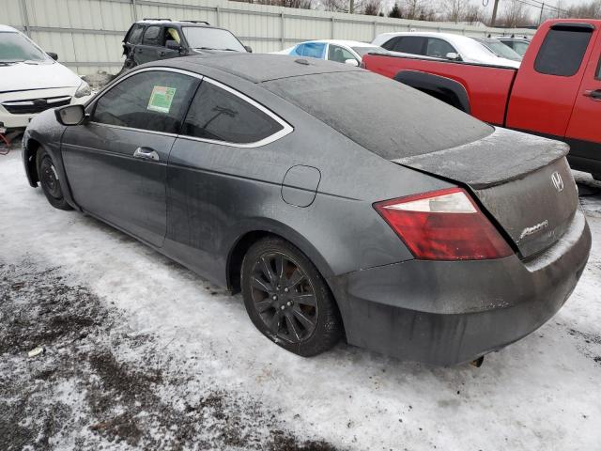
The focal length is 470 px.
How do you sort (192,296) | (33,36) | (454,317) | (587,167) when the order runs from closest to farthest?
(454,317)
(192,296)
(587,167)
(33,36)

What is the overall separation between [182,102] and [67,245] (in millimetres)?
1755

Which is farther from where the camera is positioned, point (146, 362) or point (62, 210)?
point (62, 210)

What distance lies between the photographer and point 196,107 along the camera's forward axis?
9.57 feet

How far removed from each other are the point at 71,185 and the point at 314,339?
2.81 meters

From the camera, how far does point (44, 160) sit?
4531 mm

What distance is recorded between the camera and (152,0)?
1703cm

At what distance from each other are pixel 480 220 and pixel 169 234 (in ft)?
6.66

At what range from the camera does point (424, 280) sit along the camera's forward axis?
197 cm

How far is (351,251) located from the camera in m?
2.12

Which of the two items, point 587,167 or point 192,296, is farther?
point 587,167

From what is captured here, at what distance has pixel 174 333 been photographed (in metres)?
2.79

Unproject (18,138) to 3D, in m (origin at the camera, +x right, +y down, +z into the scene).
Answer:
(-4.76, -1.47, 7.88)

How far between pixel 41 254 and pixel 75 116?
1.14 meters

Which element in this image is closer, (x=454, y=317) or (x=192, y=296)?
(x=454, y=317)

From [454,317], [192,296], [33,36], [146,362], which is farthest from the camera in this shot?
[33,36]

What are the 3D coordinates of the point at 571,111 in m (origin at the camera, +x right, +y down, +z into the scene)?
(2.87, -1.21, 4.95)

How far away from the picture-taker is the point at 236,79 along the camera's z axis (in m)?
2.78

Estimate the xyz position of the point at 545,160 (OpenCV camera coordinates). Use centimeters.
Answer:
(125, -33, 239)

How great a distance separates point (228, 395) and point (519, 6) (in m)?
74.0

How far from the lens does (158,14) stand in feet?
57.2

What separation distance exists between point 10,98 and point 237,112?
5708 millimetres

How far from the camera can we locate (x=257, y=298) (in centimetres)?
273
